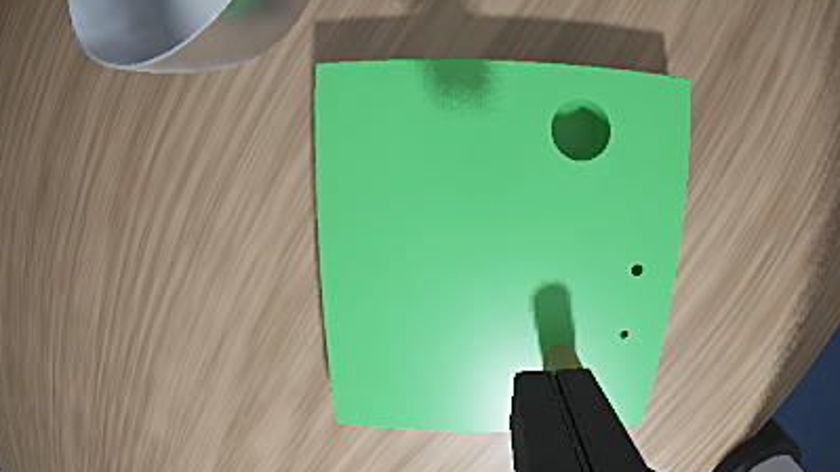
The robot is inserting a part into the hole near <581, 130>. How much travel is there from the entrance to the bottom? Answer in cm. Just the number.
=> 2
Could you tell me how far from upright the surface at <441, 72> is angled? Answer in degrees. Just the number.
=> 90
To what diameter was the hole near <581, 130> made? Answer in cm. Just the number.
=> 3
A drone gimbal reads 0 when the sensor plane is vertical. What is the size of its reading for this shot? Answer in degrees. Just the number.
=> 75
